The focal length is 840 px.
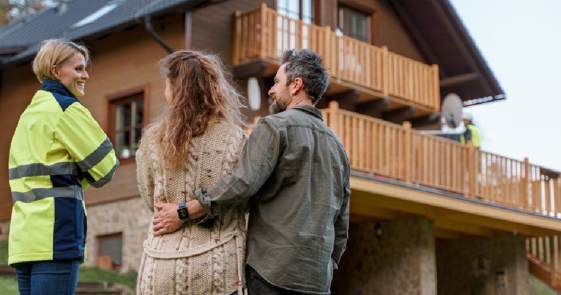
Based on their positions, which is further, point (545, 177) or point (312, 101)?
point (545, 177)

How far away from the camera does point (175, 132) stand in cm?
350

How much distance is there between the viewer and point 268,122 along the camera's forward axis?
3.60 meters

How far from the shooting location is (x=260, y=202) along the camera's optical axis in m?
3.59

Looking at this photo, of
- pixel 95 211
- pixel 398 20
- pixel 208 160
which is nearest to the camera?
pixel 208 160

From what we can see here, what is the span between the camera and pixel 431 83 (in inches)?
702

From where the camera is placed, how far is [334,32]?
50.3 ft

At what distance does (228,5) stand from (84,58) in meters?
11.4

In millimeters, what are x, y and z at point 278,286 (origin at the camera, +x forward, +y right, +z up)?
(3452, -8, -571)

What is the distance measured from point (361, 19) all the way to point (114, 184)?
6634 millimetres

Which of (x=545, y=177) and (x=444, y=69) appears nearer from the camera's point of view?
(x=545, y=177)

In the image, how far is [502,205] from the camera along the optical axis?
15770 millimetres

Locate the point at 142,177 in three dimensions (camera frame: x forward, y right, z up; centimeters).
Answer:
(360, -59, -13)

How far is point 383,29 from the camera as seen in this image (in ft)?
60.6

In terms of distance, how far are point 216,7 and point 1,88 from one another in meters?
5.57

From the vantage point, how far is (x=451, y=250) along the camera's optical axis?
1885 centimetres

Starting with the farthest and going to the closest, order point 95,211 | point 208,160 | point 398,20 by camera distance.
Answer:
point 398,20, point 95,211, point 208,160

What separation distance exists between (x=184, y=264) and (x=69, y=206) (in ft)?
2.10

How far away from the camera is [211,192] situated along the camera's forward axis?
11.2 ft

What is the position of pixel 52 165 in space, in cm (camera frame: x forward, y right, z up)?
(368, -100, -8)

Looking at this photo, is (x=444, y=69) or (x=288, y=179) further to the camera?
(x=444, y=69)

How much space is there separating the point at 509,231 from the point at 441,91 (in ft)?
13.3

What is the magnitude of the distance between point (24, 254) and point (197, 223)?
2.52 ft
